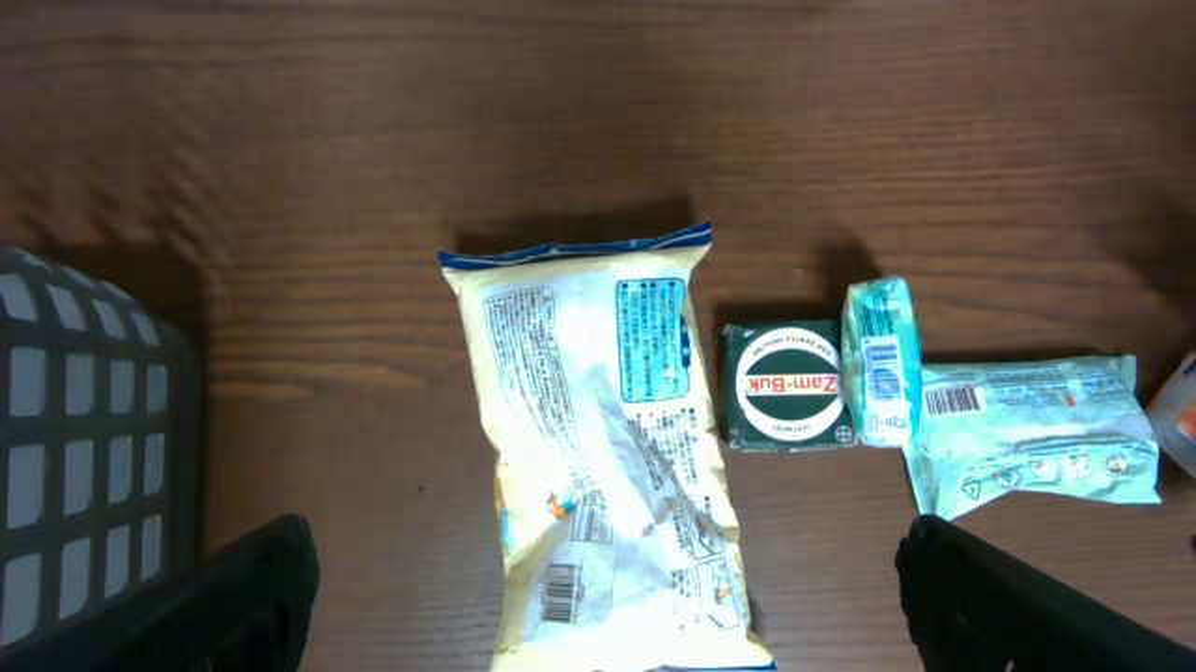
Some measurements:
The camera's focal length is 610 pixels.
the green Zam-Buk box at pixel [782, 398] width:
0.056 meters
